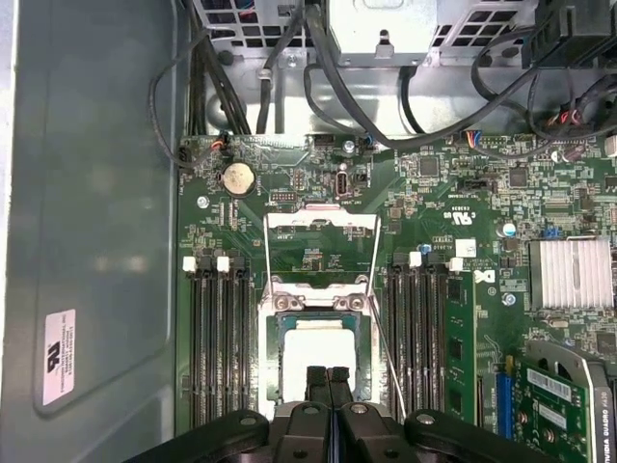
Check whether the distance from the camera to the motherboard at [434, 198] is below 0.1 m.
Nope.

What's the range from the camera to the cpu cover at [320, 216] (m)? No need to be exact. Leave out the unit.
0.24

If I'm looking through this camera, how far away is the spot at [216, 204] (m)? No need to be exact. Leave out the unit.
0.25

